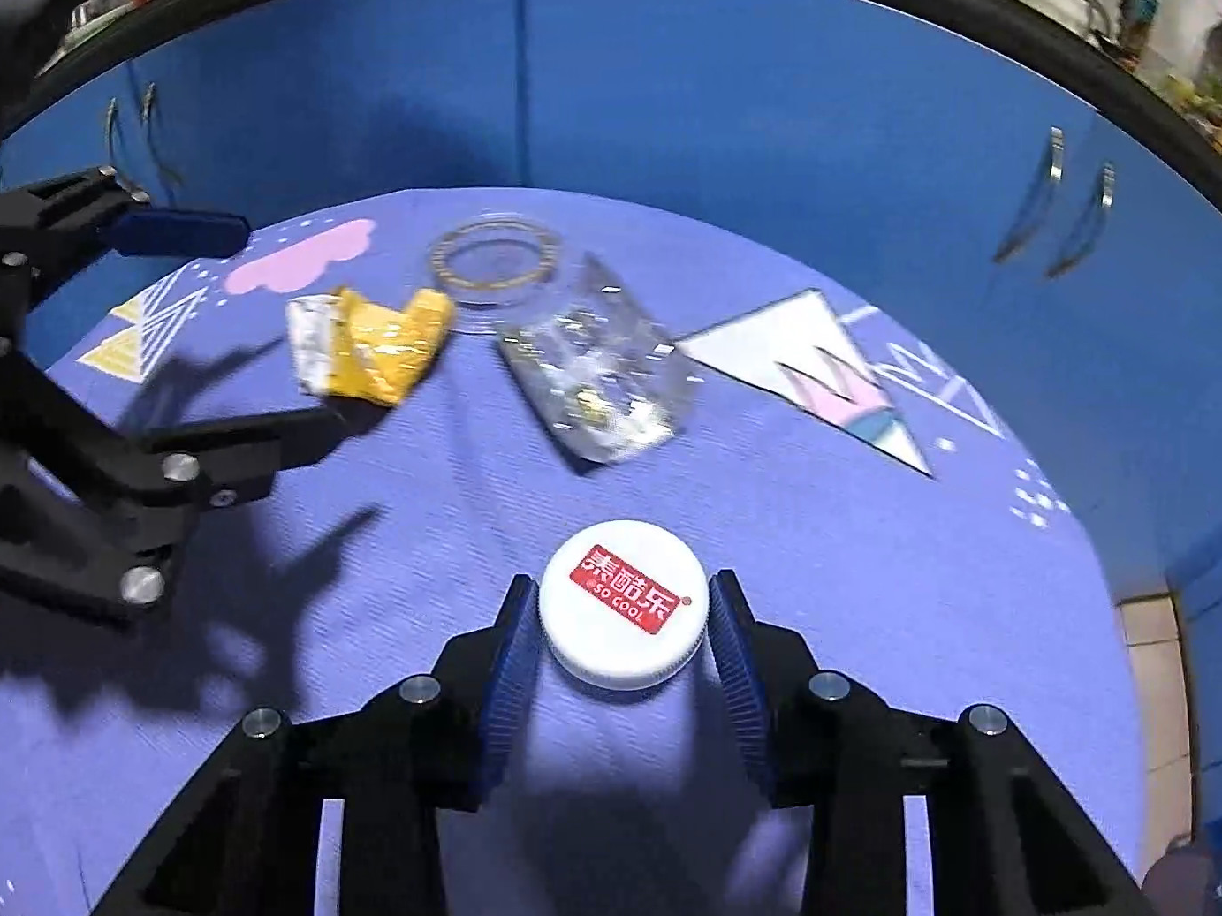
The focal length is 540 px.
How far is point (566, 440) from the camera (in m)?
0.17
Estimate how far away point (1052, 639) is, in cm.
14.6
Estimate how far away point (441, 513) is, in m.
0.16
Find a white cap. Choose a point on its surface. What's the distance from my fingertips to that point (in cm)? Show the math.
Where the fingertips would meet: at (627, 596), depth ≈ 12.9 cm
White cap: at (621, 591), depth ≈ 11.8 cm
Ahead = object depth - fingertip depth = 11.8 - 12.9 = -1.1 cm
Right of the fingertips ≈ -0.1 cm
Down from the fingertips ≈ -0.4 cm
Straight-line distance = sqrt(ahead^2 + right^2 + down^2) = sqrt((-1.1)^2 + (-0.1)^2 + (-0.4)^2) = 1.2 cm
